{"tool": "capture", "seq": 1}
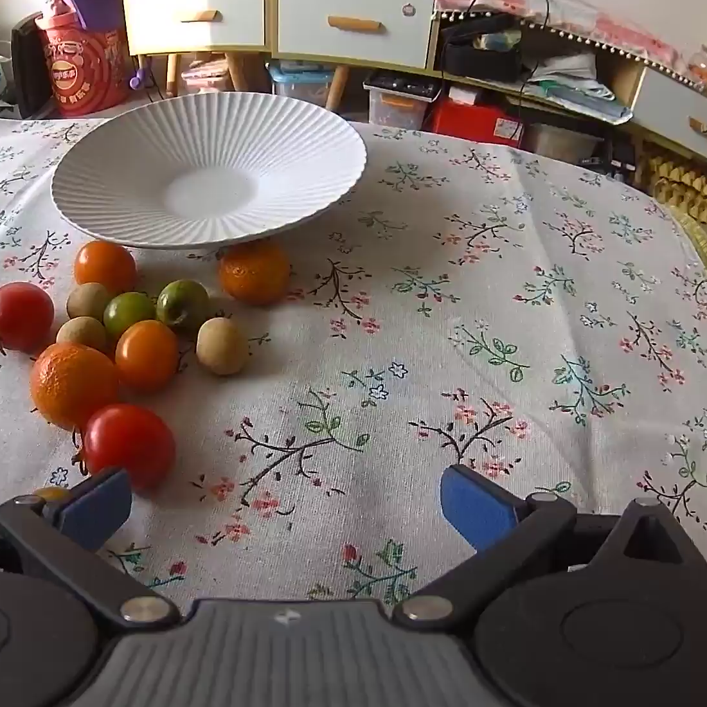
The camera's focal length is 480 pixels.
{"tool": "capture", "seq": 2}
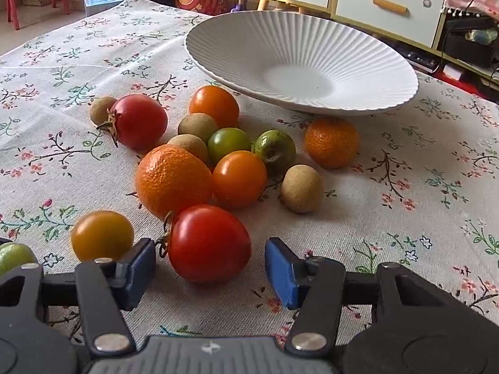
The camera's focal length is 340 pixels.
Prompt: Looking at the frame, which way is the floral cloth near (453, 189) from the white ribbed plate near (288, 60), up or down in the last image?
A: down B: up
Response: A

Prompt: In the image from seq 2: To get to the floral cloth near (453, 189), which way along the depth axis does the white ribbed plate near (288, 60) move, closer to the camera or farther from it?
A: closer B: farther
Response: A

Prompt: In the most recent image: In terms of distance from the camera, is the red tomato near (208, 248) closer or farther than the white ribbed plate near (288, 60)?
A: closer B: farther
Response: A

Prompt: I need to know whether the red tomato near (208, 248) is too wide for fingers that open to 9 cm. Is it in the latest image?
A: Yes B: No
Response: B

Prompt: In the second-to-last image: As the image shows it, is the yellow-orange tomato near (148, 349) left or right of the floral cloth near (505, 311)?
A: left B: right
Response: A

